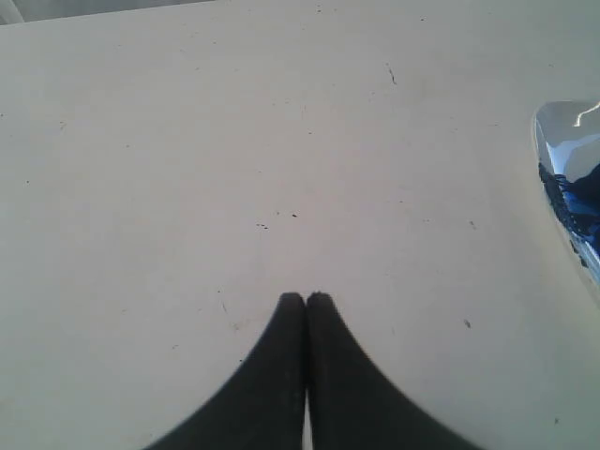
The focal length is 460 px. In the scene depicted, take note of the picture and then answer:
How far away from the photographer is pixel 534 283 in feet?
0.852

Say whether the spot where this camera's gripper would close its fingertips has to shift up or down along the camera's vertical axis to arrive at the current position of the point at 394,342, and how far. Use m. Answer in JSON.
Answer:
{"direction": "down", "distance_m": 0.040}

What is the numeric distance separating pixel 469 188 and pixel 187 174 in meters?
0.205

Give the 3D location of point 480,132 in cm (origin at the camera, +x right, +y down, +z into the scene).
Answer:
(14.2, -5.6, 36.3)

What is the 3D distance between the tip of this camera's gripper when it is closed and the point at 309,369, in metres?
0.029

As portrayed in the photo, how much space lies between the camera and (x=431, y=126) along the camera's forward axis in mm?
374

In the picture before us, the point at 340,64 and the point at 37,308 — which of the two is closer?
the point at 37,308

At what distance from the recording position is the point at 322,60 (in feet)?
1.507

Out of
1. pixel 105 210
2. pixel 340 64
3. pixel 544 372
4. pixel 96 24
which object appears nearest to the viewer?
pixel 544 372

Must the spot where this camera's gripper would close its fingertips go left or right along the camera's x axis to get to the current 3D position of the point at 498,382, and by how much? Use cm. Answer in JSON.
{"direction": "right", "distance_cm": 9.3}

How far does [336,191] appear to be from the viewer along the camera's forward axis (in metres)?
0.327

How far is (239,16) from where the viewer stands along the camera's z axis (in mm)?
546

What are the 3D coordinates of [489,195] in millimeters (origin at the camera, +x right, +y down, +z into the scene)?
(129, -6, 313)

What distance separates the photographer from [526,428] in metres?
0.204

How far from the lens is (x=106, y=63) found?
0.483 meters

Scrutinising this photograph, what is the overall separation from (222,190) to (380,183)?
0.375 feet

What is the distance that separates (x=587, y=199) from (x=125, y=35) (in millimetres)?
479

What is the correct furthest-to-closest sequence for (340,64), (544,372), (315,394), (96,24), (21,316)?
(96,24), (340,64), (21,316), (544,372), (315,394)

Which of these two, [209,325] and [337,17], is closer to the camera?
[209,325]

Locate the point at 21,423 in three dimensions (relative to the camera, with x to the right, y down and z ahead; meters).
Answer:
(-0.133, 0.105, 0.223)

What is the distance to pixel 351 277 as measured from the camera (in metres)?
0.271

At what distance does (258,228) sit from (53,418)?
151 millimetres

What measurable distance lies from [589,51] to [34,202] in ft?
1.635

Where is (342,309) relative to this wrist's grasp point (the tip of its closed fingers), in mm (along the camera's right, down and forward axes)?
(23, 27, 136)

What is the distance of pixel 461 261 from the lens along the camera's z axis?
0.274 m

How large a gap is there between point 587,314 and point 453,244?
0.252ft

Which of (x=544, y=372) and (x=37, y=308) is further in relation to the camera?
(x=37, y=308)
